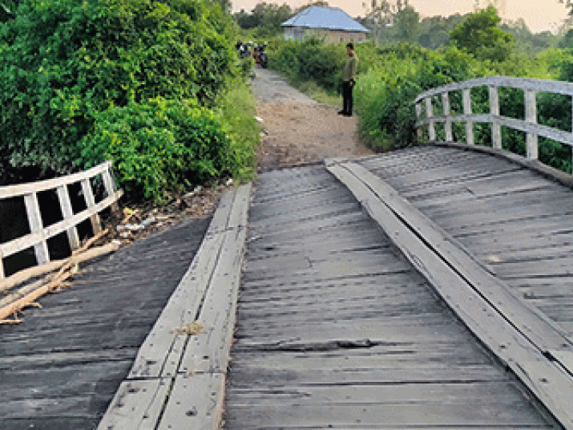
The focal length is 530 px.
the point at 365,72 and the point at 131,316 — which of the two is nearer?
the point at 131,316

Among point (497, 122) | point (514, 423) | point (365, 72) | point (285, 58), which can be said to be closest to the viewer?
point (514, 423)

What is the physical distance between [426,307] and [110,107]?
24.2 ft

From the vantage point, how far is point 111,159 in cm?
823

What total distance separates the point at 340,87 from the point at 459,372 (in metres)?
21.9

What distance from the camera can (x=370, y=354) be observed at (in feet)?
10.1

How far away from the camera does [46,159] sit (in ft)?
33.5

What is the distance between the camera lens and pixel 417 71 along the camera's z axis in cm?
1417

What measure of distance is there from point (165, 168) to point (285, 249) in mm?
4269

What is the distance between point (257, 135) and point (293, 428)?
10.8 m

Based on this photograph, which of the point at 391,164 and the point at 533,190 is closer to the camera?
the point at 533,190

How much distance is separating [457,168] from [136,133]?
499 cm

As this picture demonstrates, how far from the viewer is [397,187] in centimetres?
699

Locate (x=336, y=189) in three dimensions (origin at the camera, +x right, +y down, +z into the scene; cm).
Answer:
(69, -35, 744)

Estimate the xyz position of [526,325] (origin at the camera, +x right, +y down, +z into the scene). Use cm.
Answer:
(141, 65, 313)

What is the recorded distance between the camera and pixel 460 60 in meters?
13.5

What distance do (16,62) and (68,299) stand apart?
7549 millimetres

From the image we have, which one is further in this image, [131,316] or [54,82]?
[54,82]

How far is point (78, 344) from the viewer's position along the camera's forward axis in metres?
3.70

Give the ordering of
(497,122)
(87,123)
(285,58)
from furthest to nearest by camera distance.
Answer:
(285,58), (87,123), (497,122)

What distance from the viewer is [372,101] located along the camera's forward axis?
14468mm

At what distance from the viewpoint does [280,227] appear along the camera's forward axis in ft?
19.9

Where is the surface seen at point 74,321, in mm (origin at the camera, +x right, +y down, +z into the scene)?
(-1663, 835, 4206)
